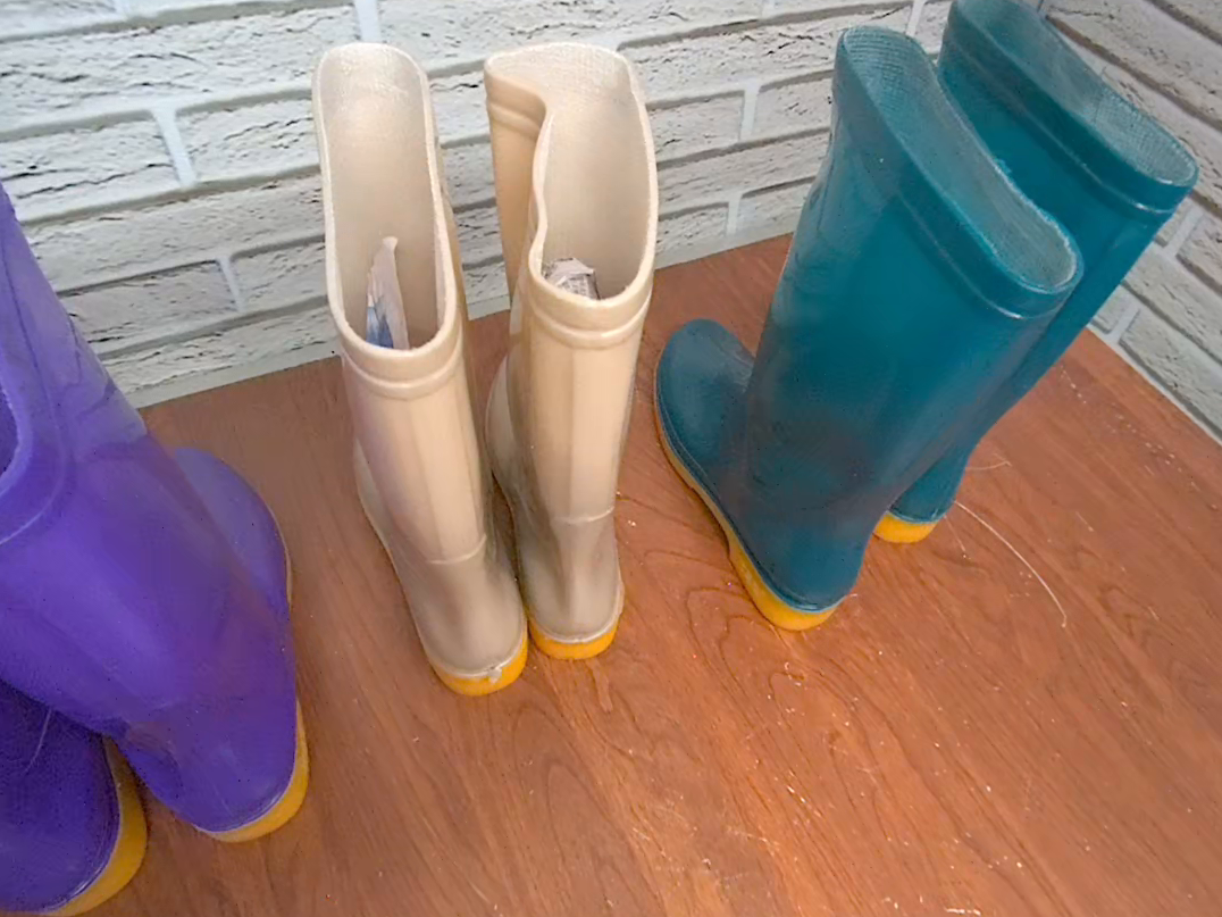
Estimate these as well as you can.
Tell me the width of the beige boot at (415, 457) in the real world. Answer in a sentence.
Width-wise, the beige boot at (415, 457) comes in at 3.6cm.
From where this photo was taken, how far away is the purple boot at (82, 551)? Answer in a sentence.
The camera's distance to the purple boot at (82, 551) comes out to 20.6cm.
